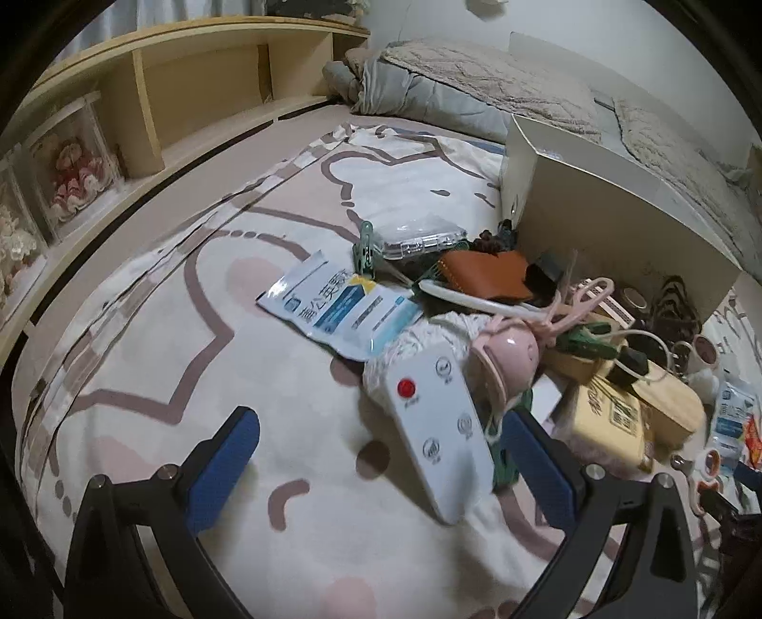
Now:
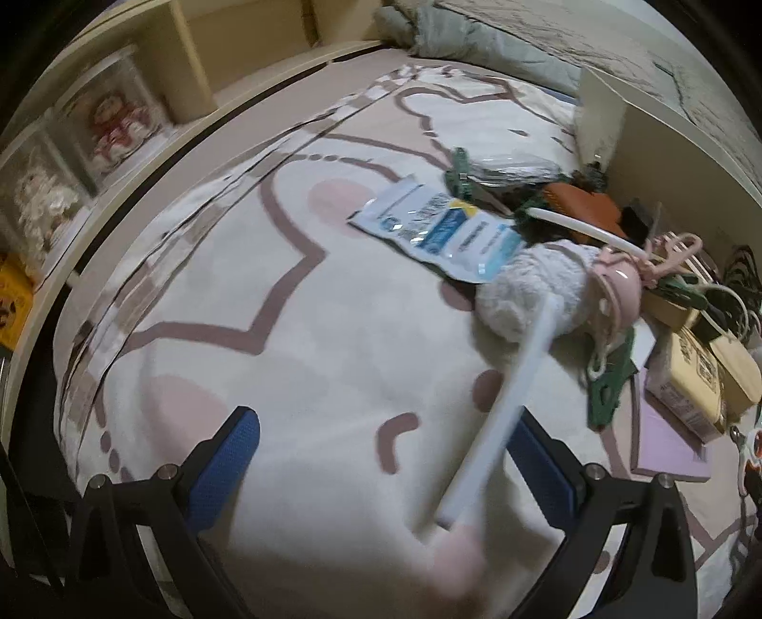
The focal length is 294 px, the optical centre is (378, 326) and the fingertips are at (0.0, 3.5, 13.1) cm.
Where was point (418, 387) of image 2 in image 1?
[308, 456]
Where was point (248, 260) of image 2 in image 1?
[171, 338]
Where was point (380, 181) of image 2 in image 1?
[290, 259]
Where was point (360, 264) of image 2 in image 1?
[262, 343]
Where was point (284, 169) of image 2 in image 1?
[208, 246]
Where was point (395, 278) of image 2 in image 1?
[291, 357]
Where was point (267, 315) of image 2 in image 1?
[184, 389]
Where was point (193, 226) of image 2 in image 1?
[128, 300]
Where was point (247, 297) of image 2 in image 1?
[168, 372]
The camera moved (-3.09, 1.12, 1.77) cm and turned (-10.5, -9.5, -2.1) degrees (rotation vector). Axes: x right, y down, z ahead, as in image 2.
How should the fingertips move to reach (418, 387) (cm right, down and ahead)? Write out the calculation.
In image 1: (308, 456)
Lens distortion: too large to triangulate
Depth ≈ 12.4 cm
Right of the camera = (x - centre x) × depth / focal length = (418 - 378) × 12.4 / 294 = 1.7 cm
Down from the camera = (y - centre y) × depth / focal length = (387 - 326) × 12.4 / 294 = 2.6 cm
From the fingertips = (right, down, depth) - fingertips = (1.7, 2.6, 12.4) - (0.0, 3.5, 13.1) = (1.7, -0.9, -0.7) cm
Between the fingers? maybe
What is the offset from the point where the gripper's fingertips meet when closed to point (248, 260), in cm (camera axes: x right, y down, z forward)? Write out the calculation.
In image 1: (171, 338)
Lens distortion: too large to triangulate
Depth ≈ 15.5 cm
Right of the camera ≈ -7.5 cm
Down from the camera ≈ -3.8 cm
From the fingertips = (right, down, depth) - fingertips = (-7.5, -3.8, 15.5) - (0.0, 3.5, 13.1) = (-7.5, -7.3, 2.4) cm
Between the fingers? no
